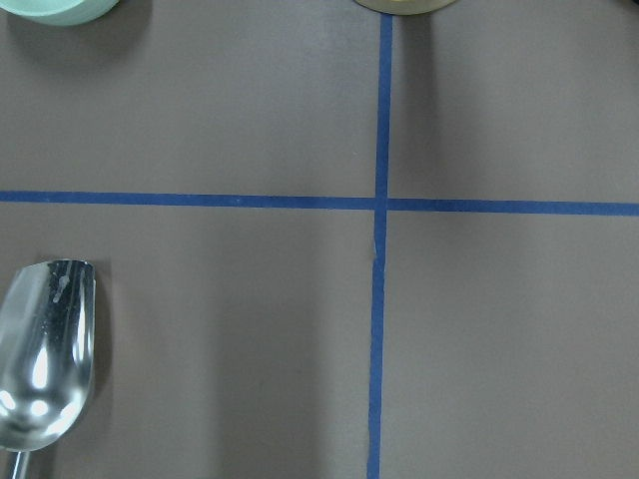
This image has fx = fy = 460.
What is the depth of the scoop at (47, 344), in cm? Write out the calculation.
Real size ≈ 14.5 cm
Edges: (47, 262), (47, 445)
Size in pixels = 445 - 262 = 183 px
Depth = focal length × real size / size in pixels = 460 × 14.5 / 183 = 36.4 cm
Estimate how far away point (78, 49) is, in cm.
40.5
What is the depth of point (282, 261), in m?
0.381
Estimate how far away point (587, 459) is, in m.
0.354
